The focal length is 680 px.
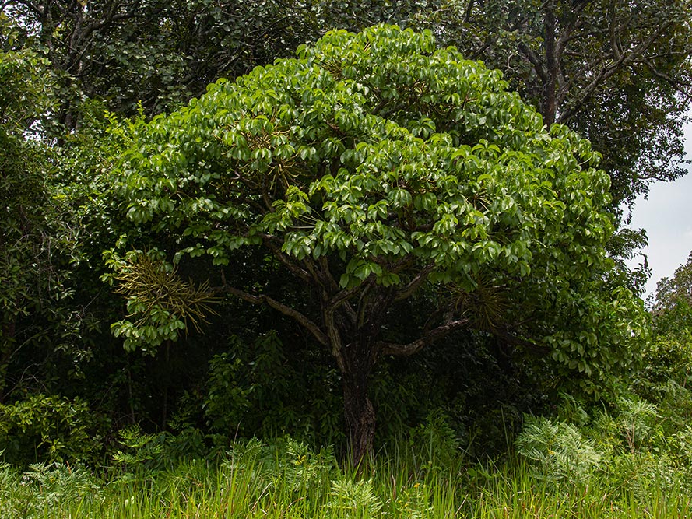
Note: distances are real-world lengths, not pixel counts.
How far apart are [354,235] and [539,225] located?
5.08ft

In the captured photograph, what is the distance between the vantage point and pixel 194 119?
18.3 ft

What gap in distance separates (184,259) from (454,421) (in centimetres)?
378

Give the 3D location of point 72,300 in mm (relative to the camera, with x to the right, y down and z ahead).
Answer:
(-2973, 449, 7452)

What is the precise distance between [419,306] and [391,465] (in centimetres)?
279

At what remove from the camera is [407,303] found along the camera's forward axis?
8.81 metres

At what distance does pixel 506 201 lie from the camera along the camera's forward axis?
16.1ft

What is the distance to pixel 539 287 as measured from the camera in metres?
6.82

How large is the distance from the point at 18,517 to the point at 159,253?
8.08 feet

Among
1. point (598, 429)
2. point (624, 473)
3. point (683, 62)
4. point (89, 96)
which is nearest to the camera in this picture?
point (624, 473)

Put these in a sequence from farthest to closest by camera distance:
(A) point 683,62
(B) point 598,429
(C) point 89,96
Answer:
(A) point 683,62 > (C) point 89,96 > (B) point 598,429

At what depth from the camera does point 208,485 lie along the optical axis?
5.45m

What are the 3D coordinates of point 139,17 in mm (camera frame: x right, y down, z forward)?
(-3046, -3576, 10091)

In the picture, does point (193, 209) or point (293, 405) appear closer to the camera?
point (193, 209)

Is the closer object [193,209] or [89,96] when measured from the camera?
[193,209]

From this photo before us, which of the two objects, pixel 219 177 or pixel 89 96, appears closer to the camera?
pixel 219 177

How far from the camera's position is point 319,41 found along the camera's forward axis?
6.22 m

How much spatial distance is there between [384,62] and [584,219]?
2.27 metres

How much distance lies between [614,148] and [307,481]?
1039 centimetres

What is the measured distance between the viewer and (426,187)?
514cm

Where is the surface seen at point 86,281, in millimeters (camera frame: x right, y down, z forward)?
(-2795, 235, 7358)

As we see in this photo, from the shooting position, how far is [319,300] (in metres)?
7.35

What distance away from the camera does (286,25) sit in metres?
9.41
